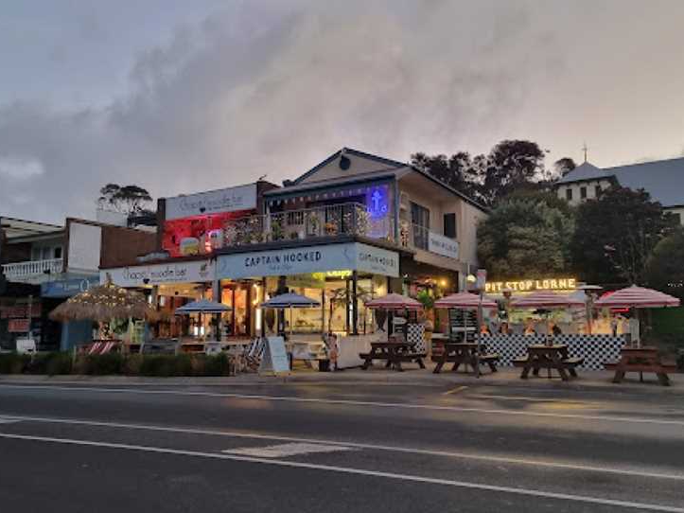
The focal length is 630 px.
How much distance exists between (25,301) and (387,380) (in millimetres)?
26425

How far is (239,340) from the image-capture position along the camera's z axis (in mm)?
27341

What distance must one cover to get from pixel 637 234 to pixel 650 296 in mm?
24243

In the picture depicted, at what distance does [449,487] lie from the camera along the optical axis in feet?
19.7

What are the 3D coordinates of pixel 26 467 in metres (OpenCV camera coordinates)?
(-3.55, 2.37, 7.10)

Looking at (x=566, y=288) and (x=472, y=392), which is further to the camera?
(x=566, y=288)

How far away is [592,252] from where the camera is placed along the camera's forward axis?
39418 millimetres

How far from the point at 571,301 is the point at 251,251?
12.3 m

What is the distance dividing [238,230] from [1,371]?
34.4 ft

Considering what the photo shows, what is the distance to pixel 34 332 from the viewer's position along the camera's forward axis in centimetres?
3552

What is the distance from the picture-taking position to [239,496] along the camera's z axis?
576 centimetres

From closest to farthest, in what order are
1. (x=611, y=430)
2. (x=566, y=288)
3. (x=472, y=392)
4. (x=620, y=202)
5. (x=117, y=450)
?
(x=117, y=450)
(x=611, y=430)
(x=472, y=392)
(x=566, y=288)
(x=620, y=202)

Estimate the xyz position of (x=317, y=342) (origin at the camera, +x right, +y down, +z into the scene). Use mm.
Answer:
(-977, 3400, 25046)

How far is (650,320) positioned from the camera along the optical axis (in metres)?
28.5

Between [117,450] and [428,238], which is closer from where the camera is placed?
[117,450]

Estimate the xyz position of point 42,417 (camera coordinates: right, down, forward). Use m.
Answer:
(-5.32, 2.86, 11.18)

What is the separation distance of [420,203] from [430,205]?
1449mm

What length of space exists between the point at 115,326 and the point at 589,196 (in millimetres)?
66440

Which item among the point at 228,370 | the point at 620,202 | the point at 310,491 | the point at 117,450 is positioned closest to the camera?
the point at 310,491

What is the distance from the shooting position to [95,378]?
20682 mm

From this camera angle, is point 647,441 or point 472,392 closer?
point 647,441

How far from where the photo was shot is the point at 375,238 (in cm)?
2492

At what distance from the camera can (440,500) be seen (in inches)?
220
